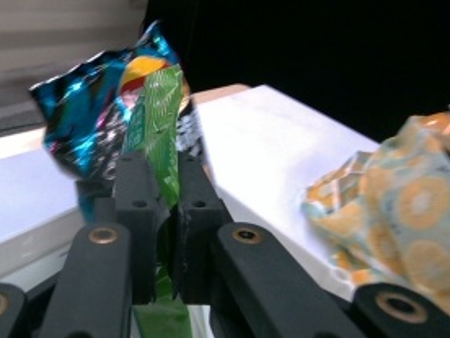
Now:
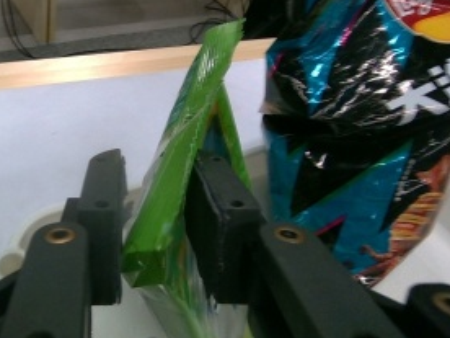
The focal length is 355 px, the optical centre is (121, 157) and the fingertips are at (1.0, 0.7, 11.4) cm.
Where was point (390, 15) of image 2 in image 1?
[126, 106]
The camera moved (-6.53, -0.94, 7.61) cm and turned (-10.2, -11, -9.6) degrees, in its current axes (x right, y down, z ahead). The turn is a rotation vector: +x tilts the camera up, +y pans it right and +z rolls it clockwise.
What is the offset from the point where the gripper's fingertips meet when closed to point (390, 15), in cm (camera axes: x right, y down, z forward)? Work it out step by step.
Same point in image 1: (126, 106)
Lens distortion: small
Without the rotation = (126, 106) rotated by (10.2, 11, 9.6) degrees = (211, 45)
Shift in x = 211 - 390 = -179 px
Pixels from centre = 211 - 121 = 90 px
Depth = (focal length · move right - pixels from centre · move ahead) / shift = (355 · (-6.53) - 90 · 7.61) / (-179) = (-2318.15 - 684.9) / (-179) = -3003.05 / (-179) = 16.8 cm
Right of the camera ≈ 12.9 cm
Down from the camera ≈ -6.8 cm
From the fingertips = (right, down, depth) - fingertips = (12.9, -6.8, 16.8) - (1.0, 0.7, 11.4) = (11.9, -7.5, 5.4) cm
If I closed now, would that point be between the fingertips? no
